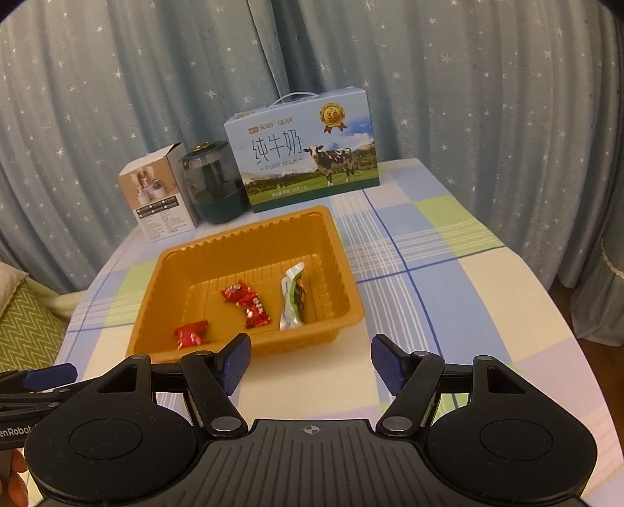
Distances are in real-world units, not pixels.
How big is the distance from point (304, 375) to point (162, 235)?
0.502 m

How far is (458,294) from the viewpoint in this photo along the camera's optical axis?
0.329 meters

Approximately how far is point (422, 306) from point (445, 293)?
0.037 m

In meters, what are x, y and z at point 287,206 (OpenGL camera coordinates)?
(-0.051, 0.130, -0.593)

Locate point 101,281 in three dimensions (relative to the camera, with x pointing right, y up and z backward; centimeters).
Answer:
(-47.9, -2.7, -54.0)

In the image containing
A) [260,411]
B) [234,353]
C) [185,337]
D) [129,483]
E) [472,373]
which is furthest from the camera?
[185,337]

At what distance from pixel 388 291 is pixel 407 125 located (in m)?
0.531

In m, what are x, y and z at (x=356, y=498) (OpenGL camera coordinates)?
(0.007, -0.038, -0.037)

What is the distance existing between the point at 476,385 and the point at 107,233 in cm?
111.3

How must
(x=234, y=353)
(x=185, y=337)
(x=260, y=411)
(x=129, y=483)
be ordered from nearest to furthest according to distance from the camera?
(x=129, y=483)
(x=234, y=353)
(x=260, y=411)
(x=185, y=337)

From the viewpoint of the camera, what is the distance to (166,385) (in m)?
0.079

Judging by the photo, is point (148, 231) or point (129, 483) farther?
point (148, 231)

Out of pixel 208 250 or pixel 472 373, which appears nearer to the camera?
pixel 472 373

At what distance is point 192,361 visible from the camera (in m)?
0.086

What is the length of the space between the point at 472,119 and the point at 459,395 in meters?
0.747

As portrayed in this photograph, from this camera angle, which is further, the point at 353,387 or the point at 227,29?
the point at 227,29

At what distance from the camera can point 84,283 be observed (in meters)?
0.983

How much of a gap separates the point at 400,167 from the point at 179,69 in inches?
24.90

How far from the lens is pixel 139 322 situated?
0.317 m

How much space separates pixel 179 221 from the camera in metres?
0.600

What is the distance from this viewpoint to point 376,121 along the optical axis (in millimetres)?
676

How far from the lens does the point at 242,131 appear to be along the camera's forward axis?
49.7 cm

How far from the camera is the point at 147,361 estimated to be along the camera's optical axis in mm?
79
